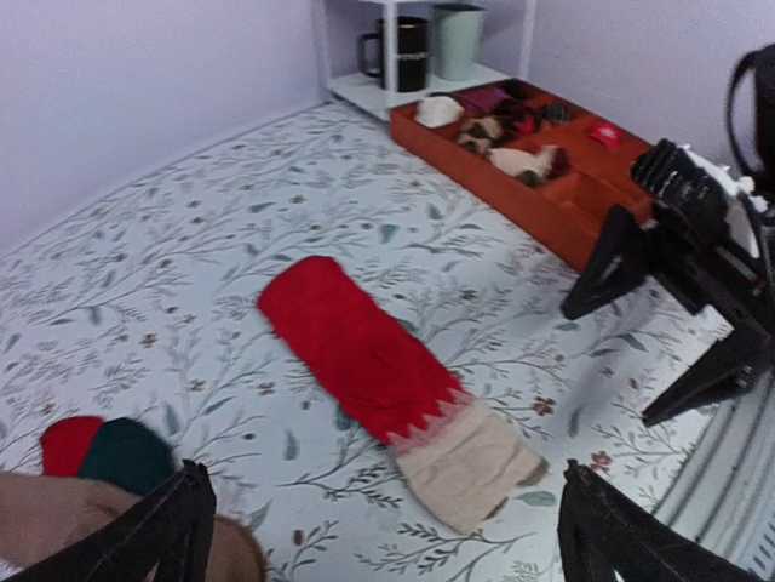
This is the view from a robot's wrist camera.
- the orange tray seen at column 539, row 206 left-right relation to gripper: Right.
